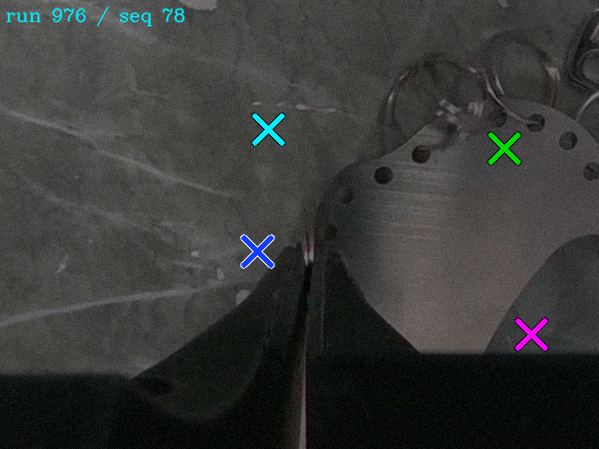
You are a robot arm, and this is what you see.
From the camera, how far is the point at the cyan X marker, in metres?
0.160 m

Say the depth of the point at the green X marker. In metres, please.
0.158 m

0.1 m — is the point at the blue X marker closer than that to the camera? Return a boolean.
false

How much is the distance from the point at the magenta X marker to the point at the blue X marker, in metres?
0.074 m

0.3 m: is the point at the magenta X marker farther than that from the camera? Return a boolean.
false

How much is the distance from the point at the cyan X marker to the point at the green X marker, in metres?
0.057 m

